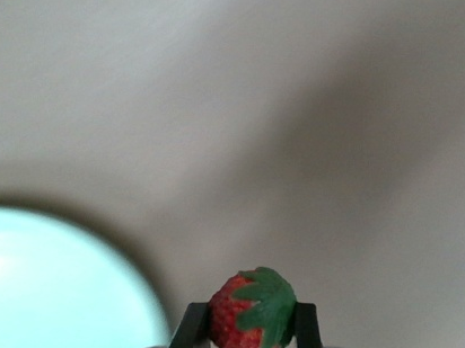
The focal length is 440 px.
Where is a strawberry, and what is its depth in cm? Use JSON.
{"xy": [253, 308], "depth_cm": 14.3}
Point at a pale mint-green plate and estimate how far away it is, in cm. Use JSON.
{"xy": [22, 294], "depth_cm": 28.5}
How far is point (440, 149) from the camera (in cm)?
26.9
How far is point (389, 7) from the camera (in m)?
0.240
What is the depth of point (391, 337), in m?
0.317
